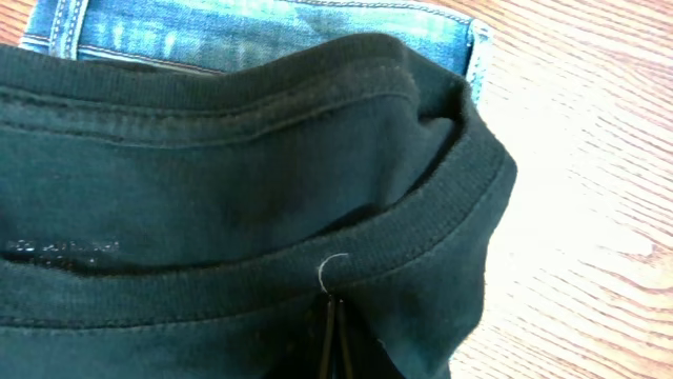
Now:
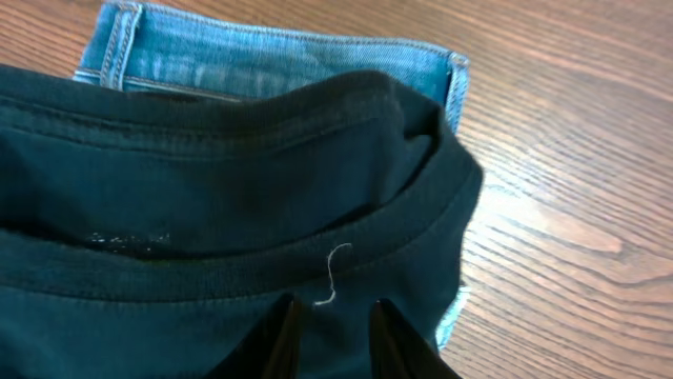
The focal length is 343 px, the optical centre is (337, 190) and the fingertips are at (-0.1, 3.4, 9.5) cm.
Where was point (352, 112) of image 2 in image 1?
[353, 86]
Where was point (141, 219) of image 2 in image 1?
[82, 222]
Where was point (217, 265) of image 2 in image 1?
[179, 282]
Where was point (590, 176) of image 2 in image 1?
[621, 169]
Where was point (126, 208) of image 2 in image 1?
[62, 211]
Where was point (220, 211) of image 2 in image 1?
[184, 214]
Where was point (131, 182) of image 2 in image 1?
[67, 177]
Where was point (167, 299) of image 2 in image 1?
[115, 324]
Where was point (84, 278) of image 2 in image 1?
[4, 300]
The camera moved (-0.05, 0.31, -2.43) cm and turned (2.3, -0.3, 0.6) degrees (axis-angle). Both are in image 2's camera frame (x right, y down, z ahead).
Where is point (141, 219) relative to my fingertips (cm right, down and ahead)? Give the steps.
In image 1: (82, 222)
Lens distortion: small
Without the rotation = (82, 222) rotated by (-2.3, 0.3, -0.6) degrees = (84, 238)
Shift in x = 84 − 141 = -57 px
Pixels from centre = 84 − 337 = -253 px
Depth = (focal length × move right − pixels from centre × move ahead) ÷ shift = (343 × (-0.05) − (-253) × (-2.43)) ÷ (-57) = (-17.15 − 614.79) ÷ (-57) = -631.94 ÷ (-57) = 11.1 cm
Right of the camera = (x − centre x) × depth ÷ focal length = (141 − 337) × 11.1 ÷ 343 = -6.3 cm
Down from the camera = (y − centre y) × depth ÷ focal length = (219 − 190) × 11.1 ÷ 343 = 0.9 cm
Offset = (right, down, depth) − fingertips = (-6.3, 0.9, 11.1) − (-0.1, 3.4, 9.5) = (-6.2, -2.5, 1.6) cm
Between the fingers? no
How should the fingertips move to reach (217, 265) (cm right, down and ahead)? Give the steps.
In image 1: (179, 282)
Lens distortion: small
Without the rotation = (179, 282) rotated by (-2.3, 0.3, -0.6) degrees = (180, 298)
Shift in x = 180 − 217 = -37 px
Pixels from centre = 180 − 337 = -157 px
Depth = (focal length × move right − pixels from centre × move ahead) ÷ shift = (343 × (-0.05) − (-157) × (-2.43)) ÷ (-37) = (-17.15 − 381.51) ÷ (-37) = -398.66 ÷ (-37) = 10.8 cm
Right of the camera = (x − centre x) × depth ÷ focal length = (217 − 337) × 10.8 ÷ 343 = -3.8 cm
Down from the camera = (y − centre y) × depth ÷ focal length = (265 − 190) × 10.8 ÷ 343 = 2.4 cm
Offset = (right, down, depth) − fingertips = (-3.8, 2.4, 10.8) − (-0.1, 3.4, 9.5) = (-3.7, -1.0, 1.3) cm
Between the fingers? no
